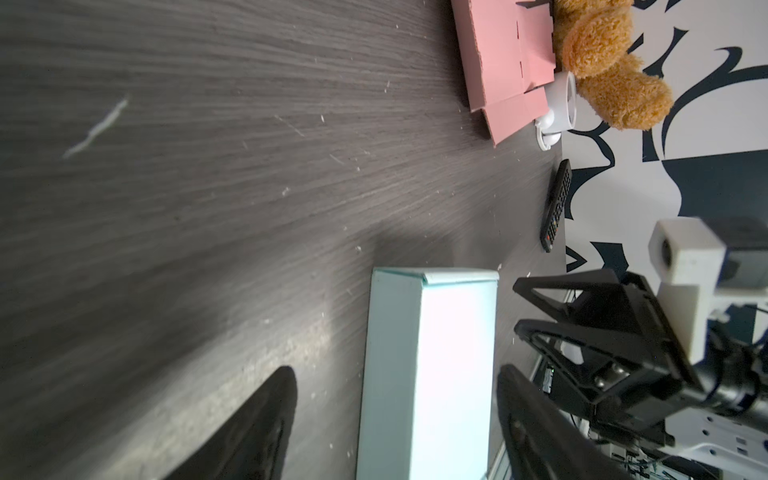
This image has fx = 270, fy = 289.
the light blue paper box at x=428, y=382 ahead of fingertips along the approach axis:
3.7 centimetres
the light blue paper box horizontal offset from tool tip:
2.0 centimetres right
